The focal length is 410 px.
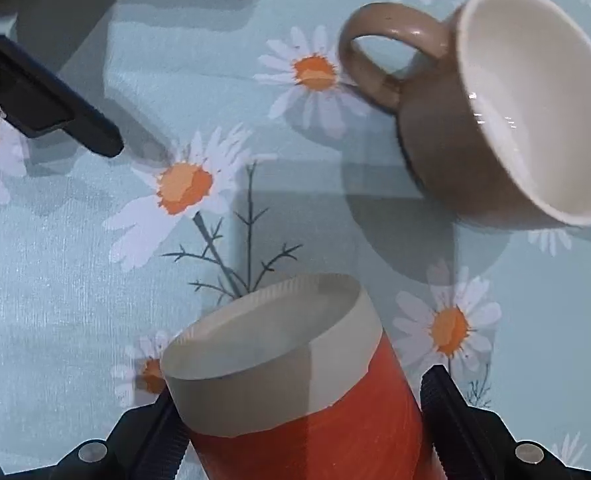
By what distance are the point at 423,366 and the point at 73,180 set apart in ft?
0.56

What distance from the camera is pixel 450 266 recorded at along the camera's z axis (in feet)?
0.60

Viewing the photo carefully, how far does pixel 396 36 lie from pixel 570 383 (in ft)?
0.74

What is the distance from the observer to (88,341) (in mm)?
142

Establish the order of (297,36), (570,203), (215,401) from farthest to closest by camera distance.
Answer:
(297,36), (570,203), (215,401)

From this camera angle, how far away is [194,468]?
0.15 meters

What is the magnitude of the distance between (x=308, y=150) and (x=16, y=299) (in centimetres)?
13.5

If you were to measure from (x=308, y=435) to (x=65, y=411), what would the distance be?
0.12 m

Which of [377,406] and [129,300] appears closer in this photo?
[377,406]

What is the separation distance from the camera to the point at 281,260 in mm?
163

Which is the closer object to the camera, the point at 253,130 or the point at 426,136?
the point at 426,136

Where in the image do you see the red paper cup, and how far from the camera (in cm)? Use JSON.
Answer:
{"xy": [321, 464], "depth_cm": 7.4}

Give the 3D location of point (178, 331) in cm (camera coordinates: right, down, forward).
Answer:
(-4.6, 3.5, 15.1)

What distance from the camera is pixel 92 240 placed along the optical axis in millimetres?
145

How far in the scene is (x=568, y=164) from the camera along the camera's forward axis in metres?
0.15

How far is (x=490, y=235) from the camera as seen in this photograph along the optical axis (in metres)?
0.19

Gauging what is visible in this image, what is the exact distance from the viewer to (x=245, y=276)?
0.521 feet

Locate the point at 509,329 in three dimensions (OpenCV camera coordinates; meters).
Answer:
(0.113, 0.045, 0.190)
